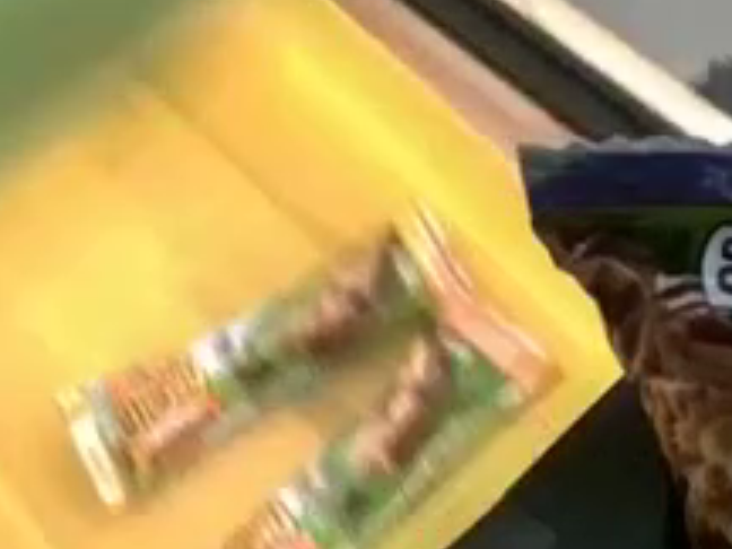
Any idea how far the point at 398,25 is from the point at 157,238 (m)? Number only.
0.122
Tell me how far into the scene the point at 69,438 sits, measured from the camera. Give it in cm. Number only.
40.5
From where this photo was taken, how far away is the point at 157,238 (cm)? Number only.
43.6
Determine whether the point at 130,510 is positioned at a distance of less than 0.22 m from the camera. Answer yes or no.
no
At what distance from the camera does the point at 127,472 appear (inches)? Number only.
15.2
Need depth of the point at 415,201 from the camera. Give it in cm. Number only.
40.7
